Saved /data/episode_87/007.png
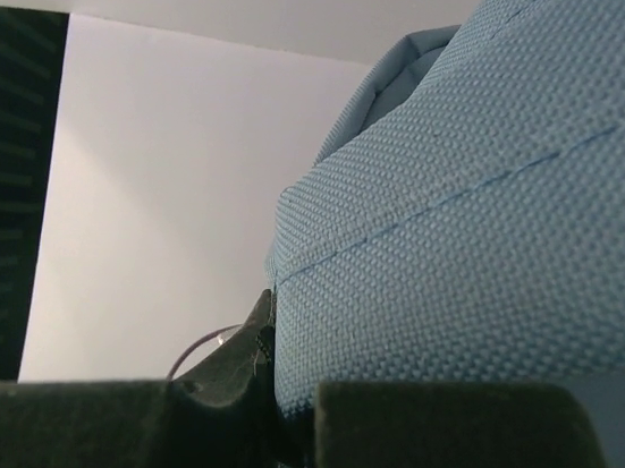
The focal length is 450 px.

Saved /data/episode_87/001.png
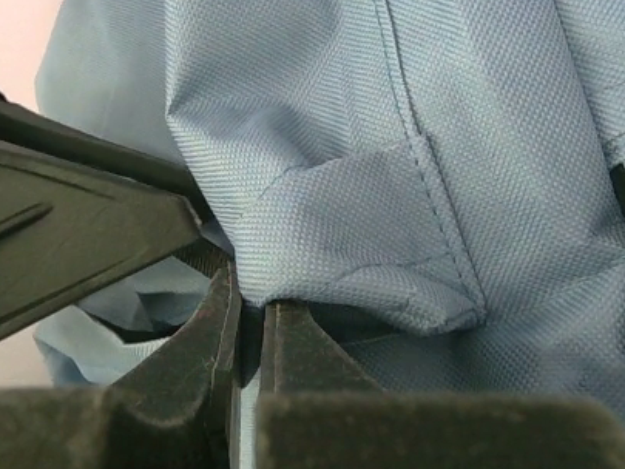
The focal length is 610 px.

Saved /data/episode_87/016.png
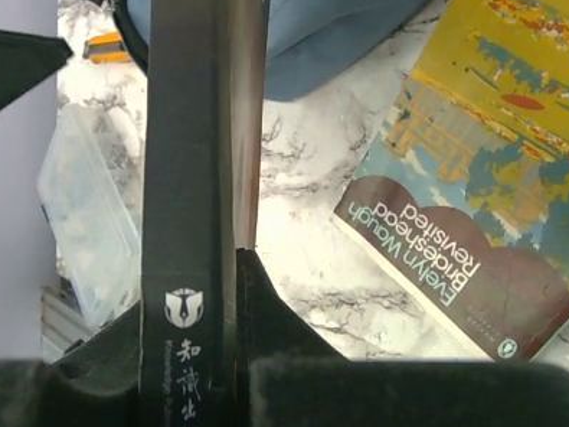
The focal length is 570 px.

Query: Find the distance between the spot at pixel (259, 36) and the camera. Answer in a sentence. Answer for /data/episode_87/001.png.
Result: The depth at the spot at pixel (259, 36) is 137mm.
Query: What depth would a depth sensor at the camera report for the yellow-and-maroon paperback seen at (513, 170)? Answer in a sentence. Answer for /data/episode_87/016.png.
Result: The yellow-and-maroon paperback seen at (513, 170) has a depth from the camera of 265mm.
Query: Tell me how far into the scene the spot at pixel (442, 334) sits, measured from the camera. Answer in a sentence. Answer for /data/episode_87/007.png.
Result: The depth at the spot at pixel (442, 334) is 72mm.
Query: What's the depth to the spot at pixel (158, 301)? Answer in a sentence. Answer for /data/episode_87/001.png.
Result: The estimated depth of the spot at pixel (158, 301) from the camera is 172mm.
